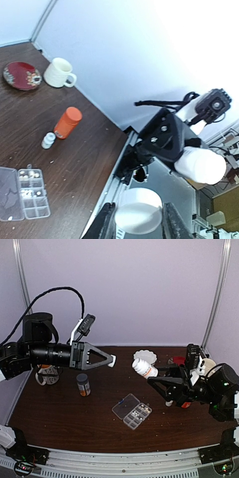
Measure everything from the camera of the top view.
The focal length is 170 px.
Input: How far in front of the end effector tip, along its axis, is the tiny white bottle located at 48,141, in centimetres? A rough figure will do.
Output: Approximately 31 centimetres
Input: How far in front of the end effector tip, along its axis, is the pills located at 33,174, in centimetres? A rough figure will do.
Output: Approximately 22 centimetres
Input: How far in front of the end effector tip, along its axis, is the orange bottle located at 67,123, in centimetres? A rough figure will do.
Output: Approximately 36 centimetres
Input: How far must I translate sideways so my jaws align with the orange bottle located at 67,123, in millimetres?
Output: Left 208 millimetres
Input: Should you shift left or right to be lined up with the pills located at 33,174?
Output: Left
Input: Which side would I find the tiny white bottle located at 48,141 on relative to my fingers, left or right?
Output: Left
